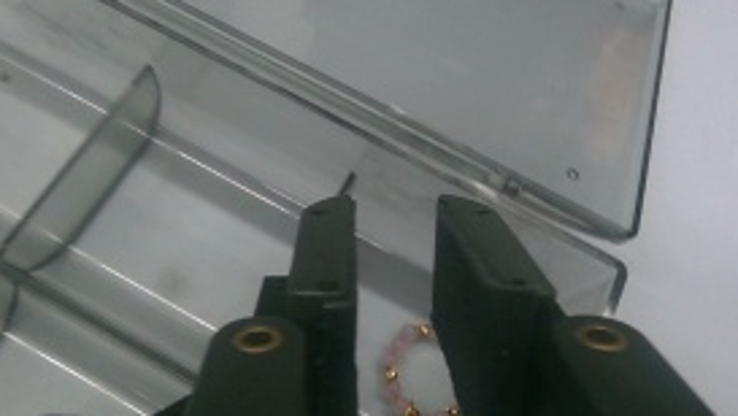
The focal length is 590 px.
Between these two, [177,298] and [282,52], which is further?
[282,52]

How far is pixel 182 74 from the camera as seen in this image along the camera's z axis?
14.7 centimetres

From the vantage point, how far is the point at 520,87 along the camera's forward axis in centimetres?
18.9

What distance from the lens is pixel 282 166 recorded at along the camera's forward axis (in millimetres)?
163

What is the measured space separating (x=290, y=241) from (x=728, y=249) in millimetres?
133

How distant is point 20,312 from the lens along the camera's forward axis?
142 mm

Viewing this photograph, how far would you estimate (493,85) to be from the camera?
188 mm

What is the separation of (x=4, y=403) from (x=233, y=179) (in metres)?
0.080

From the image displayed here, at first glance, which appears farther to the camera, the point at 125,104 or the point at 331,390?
the point at 125,104

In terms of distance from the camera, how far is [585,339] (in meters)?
0.068

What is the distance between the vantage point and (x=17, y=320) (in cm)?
14.1

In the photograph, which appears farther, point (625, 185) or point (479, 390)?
point (625, 185)

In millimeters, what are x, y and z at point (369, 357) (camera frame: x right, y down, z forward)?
(0, 39, 154)

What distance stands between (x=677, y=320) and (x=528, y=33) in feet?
0.327

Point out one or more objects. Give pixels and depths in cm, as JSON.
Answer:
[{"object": "hinged lid", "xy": [369, 17], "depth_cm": 19.0}]

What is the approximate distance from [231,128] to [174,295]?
1.89 inches

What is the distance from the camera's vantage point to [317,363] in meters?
0.072

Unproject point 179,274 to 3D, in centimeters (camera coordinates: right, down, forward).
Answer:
(-5.0, 1.8, 15.3)
